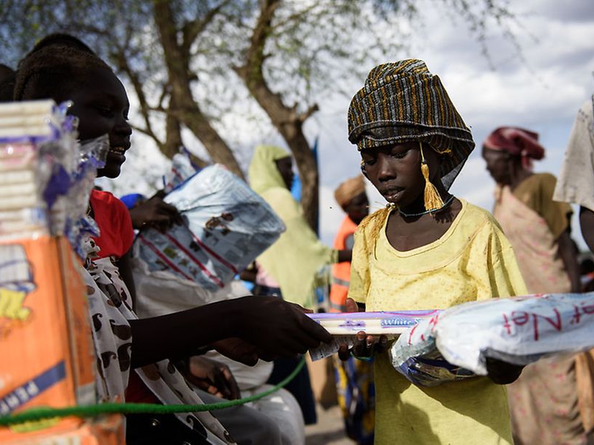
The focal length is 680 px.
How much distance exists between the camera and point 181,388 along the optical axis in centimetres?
203

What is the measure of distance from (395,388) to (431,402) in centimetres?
14

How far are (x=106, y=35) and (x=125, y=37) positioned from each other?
25cm

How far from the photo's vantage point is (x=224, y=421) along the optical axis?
2492 mm

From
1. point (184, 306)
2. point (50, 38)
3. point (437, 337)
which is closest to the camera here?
point (437, 337)

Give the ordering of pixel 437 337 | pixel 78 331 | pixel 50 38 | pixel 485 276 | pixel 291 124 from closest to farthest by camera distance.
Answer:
pixel 78 331
pixel 437 337
pixel 485 276
pixel 50 38
pixel 291 124

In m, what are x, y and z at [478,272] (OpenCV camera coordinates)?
(0.56, 0.15, 2.07)

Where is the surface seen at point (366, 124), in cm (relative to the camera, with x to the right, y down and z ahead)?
(23, -33, 228)

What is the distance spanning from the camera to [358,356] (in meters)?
2.03

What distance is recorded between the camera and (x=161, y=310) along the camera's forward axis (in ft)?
10.0

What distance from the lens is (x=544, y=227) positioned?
525cm

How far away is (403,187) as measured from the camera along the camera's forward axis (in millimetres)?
2249

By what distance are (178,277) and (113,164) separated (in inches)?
41.3

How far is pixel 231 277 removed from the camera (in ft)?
10.7

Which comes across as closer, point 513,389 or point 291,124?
point 513,389

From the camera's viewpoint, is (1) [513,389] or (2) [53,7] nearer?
(1) [513,389]

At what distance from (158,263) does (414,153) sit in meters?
1.37

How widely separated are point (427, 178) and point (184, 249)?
4.39ft

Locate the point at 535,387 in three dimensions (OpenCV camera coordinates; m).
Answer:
(1.75, 1.21, 4.96)

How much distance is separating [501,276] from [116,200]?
1346 millimetres

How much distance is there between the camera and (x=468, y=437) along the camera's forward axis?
2061 millimetres

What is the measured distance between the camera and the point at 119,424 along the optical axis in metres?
1.18

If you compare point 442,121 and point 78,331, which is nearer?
point 78,331
